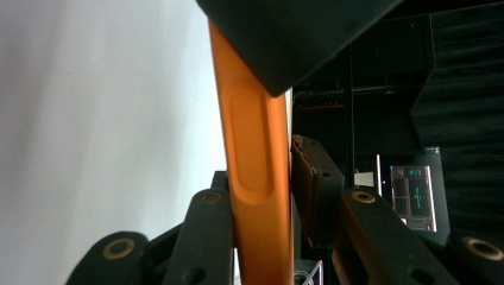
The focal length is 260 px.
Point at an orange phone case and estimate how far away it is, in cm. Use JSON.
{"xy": [252, 109], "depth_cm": 5.7}
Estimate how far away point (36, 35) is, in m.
0.113
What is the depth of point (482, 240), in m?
0.056
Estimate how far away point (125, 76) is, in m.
0.156
